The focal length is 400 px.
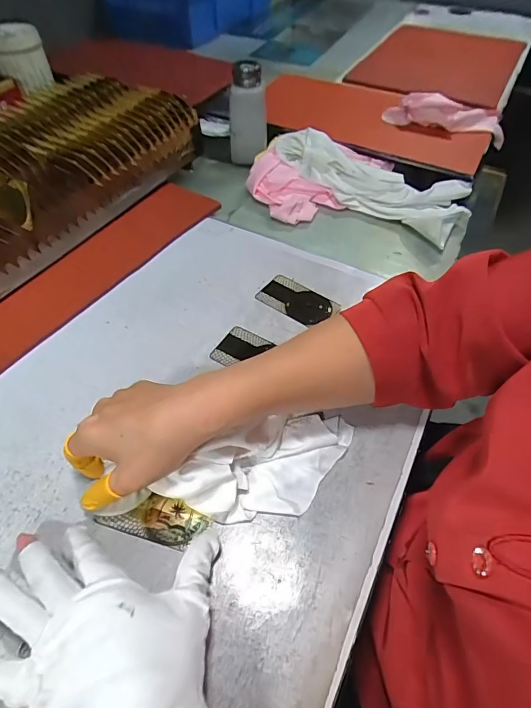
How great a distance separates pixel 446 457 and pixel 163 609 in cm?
30.7

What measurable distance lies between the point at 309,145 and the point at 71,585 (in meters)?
0.610

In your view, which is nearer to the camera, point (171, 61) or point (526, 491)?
point (526, 491)

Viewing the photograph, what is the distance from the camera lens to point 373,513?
30.5 centimetres

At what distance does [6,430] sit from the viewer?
13.56 inches

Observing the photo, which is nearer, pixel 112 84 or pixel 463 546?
pixel 463 546

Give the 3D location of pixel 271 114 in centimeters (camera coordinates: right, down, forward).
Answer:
(1.4, -59.0, 98.0)

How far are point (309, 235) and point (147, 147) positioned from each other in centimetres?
23.8

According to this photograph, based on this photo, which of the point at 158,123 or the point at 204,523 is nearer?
the point at 204,523

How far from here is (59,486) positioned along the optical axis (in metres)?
0.315

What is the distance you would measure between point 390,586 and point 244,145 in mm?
606

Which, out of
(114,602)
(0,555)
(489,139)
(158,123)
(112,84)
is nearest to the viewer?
(114,602)

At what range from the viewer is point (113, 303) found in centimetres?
43.3

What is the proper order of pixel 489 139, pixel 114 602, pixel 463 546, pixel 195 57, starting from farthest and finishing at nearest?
pixel 195 57
pixel 489 139
pixel 114 602
pixel 463 546

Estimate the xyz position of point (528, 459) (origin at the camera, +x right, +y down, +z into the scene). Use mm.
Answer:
(117, 47, 178)

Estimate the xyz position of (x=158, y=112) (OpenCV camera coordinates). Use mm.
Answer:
(-136, -309, 509)

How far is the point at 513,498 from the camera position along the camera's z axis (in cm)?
17.9

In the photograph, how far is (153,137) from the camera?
0.513m

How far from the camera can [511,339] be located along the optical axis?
0.770ft

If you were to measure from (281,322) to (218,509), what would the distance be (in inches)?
8.10

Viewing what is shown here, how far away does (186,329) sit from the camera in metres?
0.419

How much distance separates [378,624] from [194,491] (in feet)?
0.698

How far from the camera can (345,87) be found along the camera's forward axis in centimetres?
75.7
